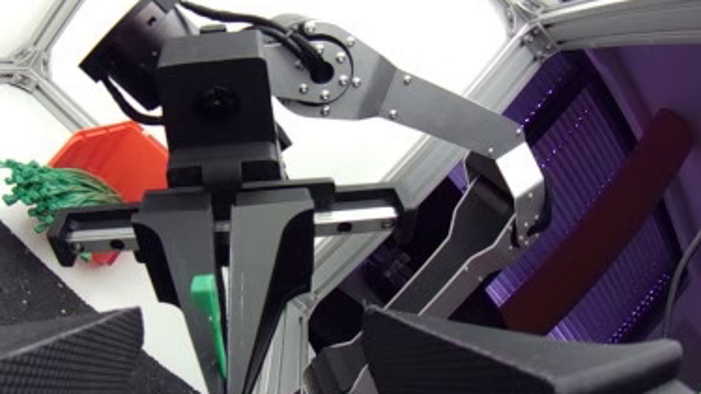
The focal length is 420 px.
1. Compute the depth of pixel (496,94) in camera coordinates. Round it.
About 76 cm
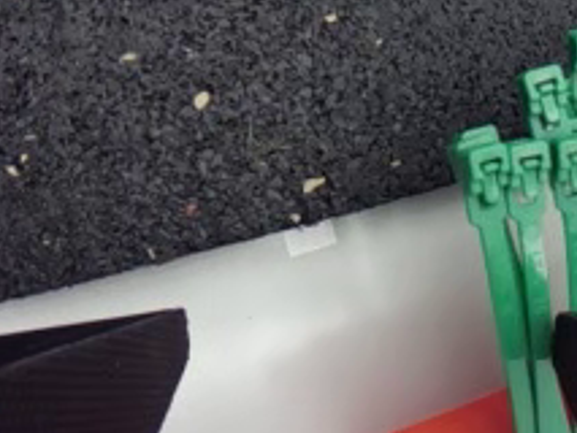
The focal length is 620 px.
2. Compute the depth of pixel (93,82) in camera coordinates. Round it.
About 16 cm
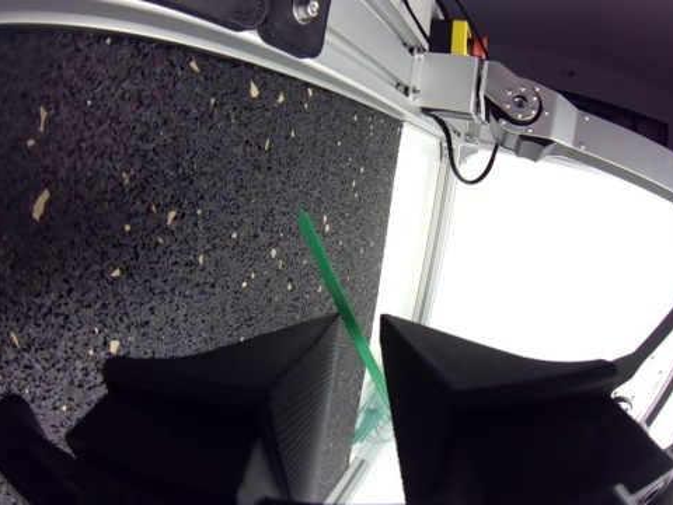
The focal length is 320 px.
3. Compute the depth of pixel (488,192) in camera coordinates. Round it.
About 65 cm
